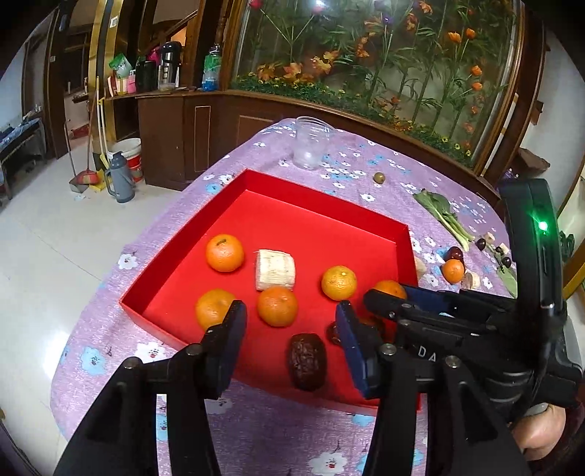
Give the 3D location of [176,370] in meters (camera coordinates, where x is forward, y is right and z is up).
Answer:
(0.065, -0.042, -0.045)

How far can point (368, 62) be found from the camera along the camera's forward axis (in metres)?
0.921

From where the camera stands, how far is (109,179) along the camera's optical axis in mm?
1219

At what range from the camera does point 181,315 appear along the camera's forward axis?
0.538ft

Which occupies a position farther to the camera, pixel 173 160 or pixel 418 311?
pixel 173 160

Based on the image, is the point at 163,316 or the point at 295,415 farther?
the point at 163,316

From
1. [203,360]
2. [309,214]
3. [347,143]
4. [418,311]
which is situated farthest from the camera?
[347,143]

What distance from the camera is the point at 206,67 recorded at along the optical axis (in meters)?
0.964

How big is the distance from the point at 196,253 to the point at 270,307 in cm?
10.1

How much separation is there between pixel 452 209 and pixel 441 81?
3.788ft

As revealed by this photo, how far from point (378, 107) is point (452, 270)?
1266mm

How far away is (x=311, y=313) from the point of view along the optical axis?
0.193 meters

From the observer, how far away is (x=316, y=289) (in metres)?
0.214

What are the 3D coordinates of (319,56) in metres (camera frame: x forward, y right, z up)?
(0.934, 0.155, 1.081)

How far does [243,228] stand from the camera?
25.4 cm

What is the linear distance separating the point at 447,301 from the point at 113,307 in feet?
0.910

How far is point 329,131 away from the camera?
368mm

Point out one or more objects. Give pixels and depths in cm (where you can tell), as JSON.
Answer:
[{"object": "clear plastic cup", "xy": [311, 143]}, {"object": "red tray", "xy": [182, 238], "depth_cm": 19.3}, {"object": "small olive fruit", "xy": [379, 178], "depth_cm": 42.4}, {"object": "dark date", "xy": [307, 360], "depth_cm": 14.1}]
